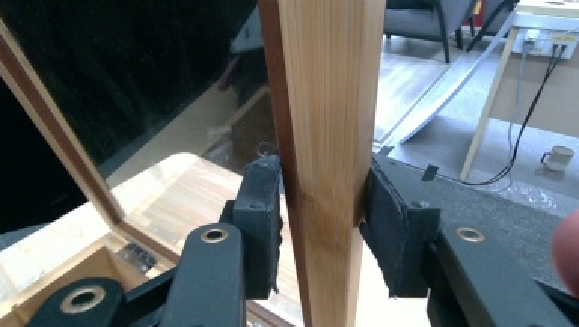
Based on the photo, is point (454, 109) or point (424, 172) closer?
point (424, 172)

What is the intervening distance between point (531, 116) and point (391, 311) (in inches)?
49.31

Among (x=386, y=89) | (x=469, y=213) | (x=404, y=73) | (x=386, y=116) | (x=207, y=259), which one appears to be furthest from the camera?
(x=404, y=73)

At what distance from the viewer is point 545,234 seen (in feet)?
3.973

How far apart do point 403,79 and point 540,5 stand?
4.705ft

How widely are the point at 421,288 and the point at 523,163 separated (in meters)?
1.875

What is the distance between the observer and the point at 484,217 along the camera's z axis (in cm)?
129.6

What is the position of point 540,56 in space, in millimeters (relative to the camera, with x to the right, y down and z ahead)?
(860, -367, 1094)

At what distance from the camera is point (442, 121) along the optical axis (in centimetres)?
194.6

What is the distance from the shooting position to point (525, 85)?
116.2cm

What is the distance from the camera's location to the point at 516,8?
42.77 inches

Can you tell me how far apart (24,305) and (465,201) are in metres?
1.481

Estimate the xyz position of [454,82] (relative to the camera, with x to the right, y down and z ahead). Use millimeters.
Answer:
(1228, -605, 2398)

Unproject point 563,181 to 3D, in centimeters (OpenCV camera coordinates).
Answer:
(125.0, 8.3, 145.8)

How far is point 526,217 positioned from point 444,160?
446mm

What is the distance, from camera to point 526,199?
137.2 cm

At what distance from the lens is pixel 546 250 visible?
45.36 inches

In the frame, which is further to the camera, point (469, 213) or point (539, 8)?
point (469, 213)

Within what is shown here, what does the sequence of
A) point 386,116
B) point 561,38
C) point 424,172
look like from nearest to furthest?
point 561,38
point 424,172
point 386,116

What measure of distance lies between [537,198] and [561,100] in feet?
1.519

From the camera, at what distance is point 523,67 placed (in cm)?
114.0

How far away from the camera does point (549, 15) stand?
3.347ft

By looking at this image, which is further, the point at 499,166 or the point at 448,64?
the point at 448,64
